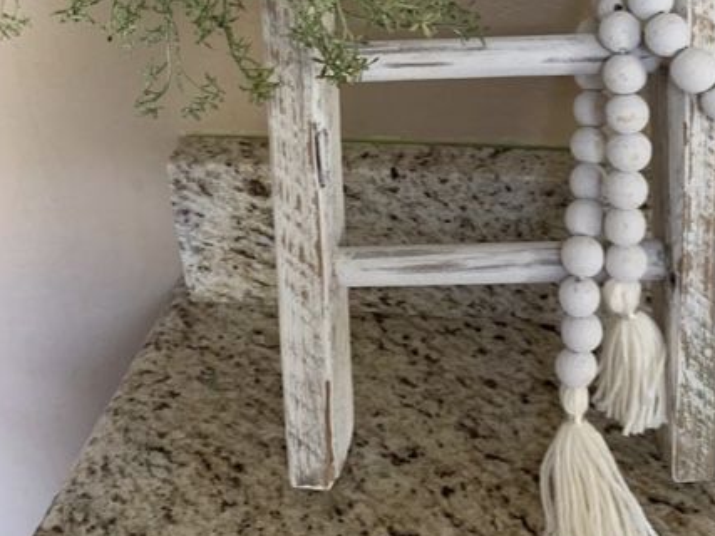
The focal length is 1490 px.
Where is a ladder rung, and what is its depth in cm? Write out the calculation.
Pixel: (466, 263)
Edges: (339, 267), (663, 260)
Apparent size = sqrt((663 - 339)**2 + (267 - 260)**2) = 324 px
True size ~ 17.4 cm
Distance = focal length * true size / apparent size = 1490 * 17.4 / 324 = 80.0 cm
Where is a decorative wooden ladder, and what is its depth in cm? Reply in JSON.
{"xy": [558, 54], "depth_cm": 76.8}
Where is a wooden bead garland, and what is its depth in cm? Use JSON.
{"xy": [622, 225], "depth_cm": 76.6}
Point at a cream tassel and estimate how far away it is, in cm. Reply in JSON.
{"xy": [590, 494], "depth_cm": 77.3}
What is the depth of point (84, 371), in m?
1.041
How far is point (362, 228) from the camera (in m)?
0.919
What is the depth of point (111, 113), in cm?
95.8
